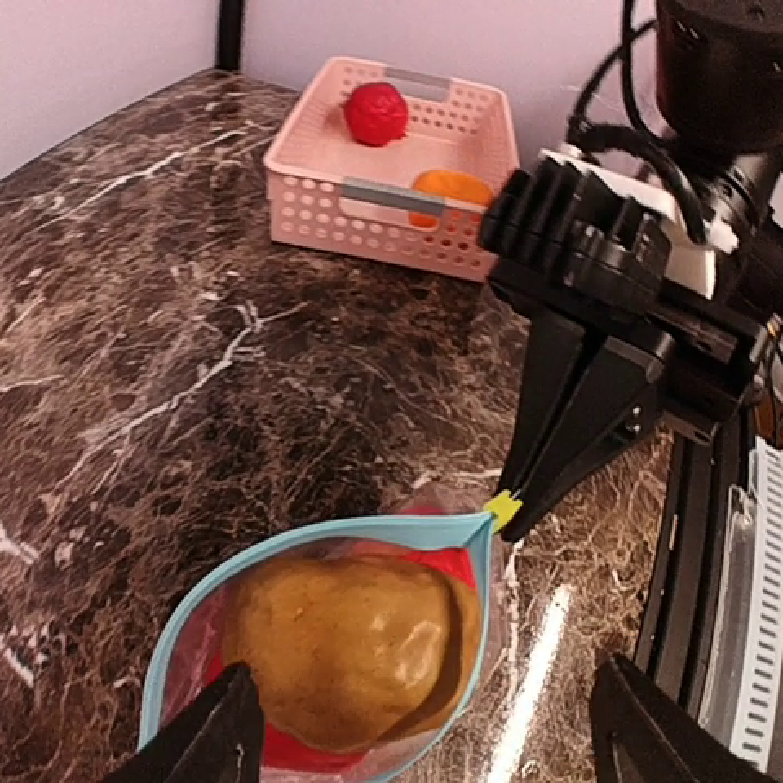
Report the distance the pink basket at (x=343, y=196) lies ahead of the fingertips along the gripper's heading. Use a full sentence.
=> Moving straight along its axis, the tool tip reaches the level of the pink basket at (x=343, y=196) after 36.6 centimeters.
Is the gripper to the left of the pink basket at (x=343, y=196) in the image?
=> no
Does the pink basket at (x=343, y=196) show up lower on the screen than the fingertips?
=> No.
